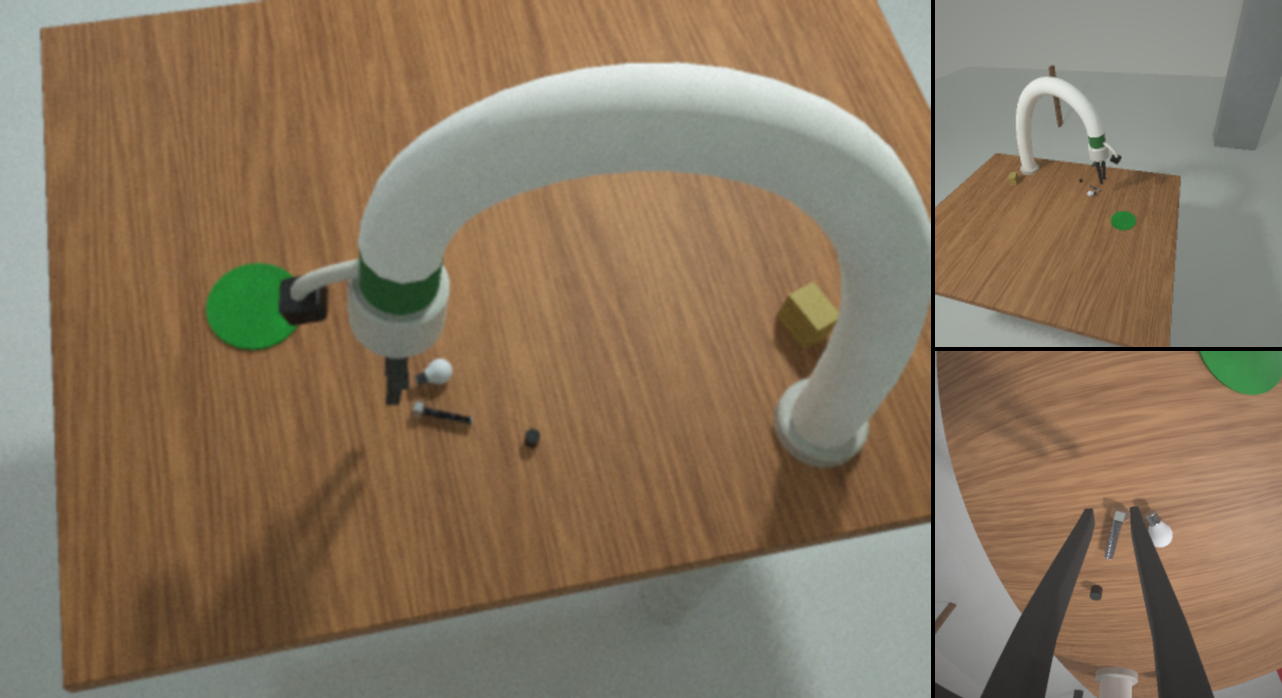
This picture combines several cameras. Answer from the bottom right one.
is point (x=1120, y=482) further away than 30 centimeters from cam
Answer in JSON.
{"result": false}
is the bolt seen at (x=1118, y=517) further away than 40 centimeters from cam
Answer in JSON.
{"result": false}
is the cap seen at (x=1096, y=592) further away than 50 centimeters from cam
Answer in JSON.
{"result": false}
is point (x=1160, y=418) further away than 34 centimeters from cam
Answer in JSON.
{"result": false}
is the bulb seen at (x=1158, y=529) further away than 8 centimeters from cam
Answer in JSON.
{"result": true}
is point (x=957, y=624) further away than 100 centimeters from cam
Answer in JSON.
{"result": true}
